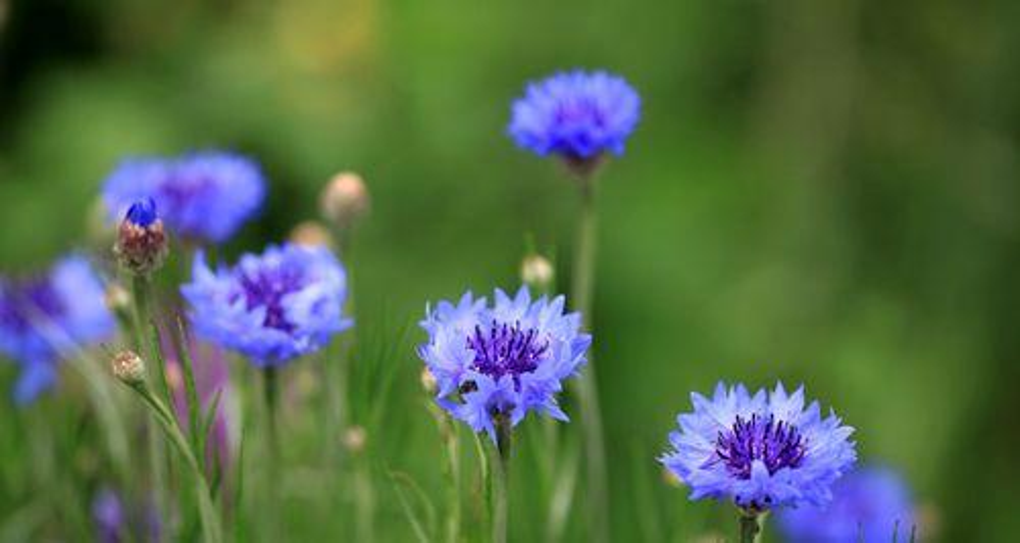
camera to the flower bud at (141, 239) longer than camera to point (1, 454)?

No

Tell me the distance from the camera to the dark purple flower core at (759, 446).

51.4 centimetres

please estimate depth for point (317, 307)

58.0 centimetres

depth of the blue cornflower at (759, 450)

51.4 centimetres

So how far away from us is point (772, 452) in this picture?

51.3 centimetres

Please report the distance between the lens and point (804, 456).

51.0 centimetres

